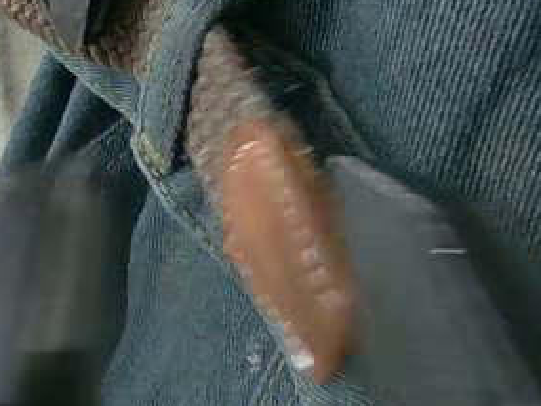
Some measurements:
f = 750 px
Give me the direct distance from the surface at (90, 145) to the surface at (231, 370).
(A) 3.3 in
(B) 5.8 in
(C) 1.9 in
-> (A)
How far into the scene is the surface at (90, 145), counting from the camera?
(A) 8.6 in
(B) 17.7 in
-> (A)
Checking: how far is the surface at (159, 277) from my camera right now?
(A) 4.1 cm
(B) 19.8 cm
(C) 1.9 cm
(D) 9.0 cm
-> (B)
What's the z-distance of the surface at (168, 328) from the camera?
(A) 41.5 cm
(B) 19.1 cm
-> (B)
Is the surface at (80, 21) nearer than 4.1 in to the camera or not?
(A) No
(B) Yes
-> (A)
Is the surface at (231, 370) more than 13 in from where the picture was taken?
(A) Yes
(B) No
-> (B)
